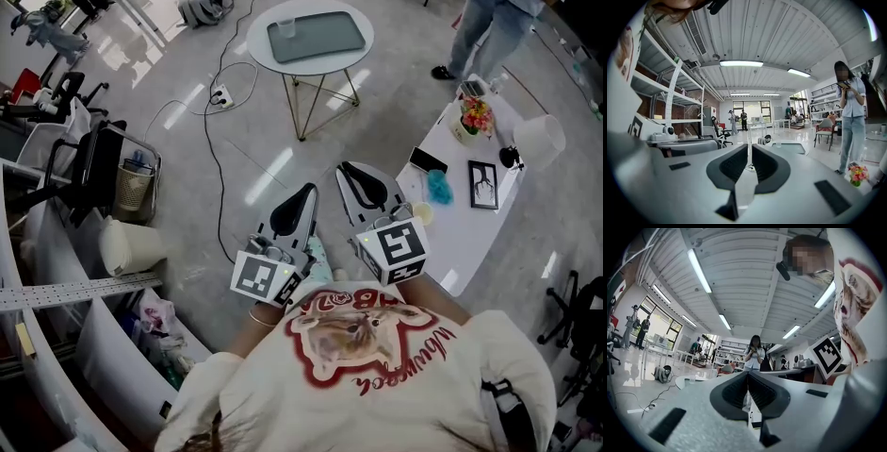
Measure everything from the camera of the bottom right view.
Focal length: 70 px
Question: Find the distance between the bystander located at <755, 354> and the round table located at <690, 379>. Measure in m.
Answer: 1.25 metres.

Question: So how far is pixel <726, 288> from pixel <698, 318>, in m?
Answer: 2.90 metres.

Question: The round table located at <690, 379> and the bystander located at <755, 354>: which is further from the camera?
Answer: The bystander.

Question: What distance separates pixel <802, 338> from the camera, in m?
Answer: 3.52 metres.

